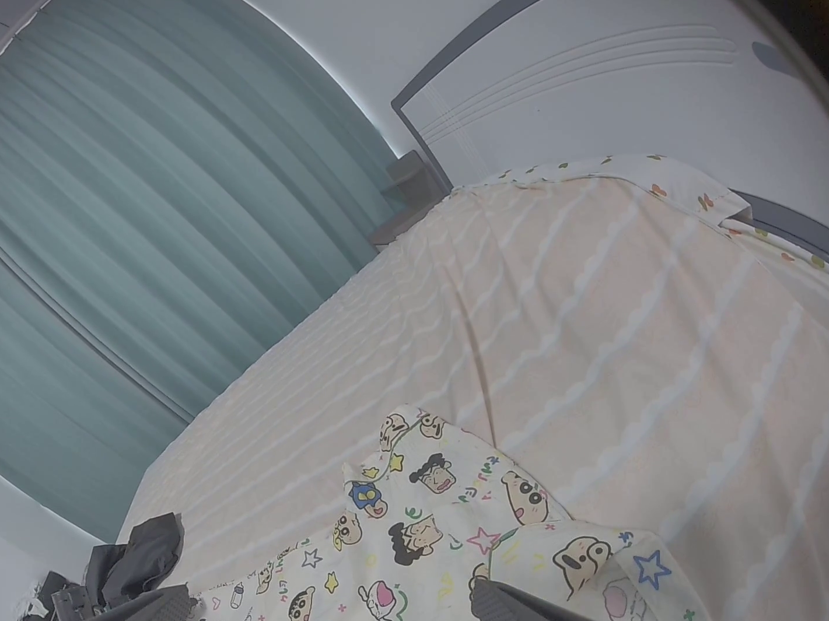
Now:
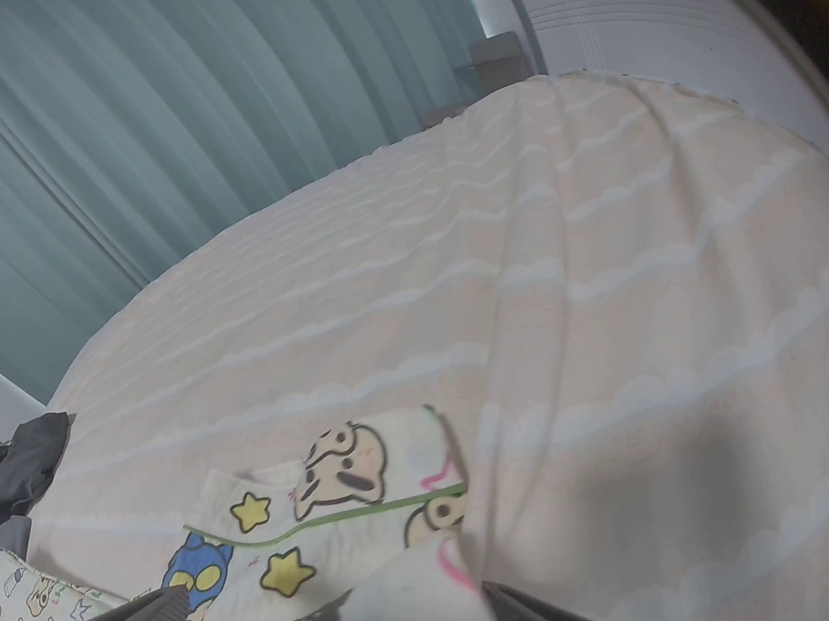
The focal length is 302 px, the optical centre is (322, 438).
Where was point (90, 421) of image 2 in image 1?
[201, 511]
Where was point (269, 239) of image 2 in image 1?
[302, 366]
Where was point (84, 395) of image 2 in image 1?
[181, 500]
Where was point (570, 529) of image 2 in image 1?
[470, 426]
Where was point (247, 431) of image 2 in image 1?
[348, 457]
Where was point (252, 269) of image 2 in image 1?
[302, 388]
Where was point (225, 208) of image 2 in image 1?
[243, 347]
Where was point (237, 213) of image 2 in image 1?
[255, 350]
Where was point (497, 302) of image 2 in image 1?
[437, 372]
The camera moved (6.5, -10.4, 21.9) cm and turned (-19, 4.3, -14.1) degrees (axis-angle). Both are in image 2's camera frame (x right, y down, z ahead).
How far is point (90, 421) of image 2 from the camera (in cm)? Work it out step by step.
Same point in image 1: (201, 511)
Lens distortion: too large to triangulate
Estimated depth ≈ 43.5 cm
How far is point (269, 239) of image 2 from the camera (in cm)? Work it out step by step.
Same point in image 1: (302, 366)
Lens distortion: too large to triangulate
Estimated depth ≈ 48.6 cm
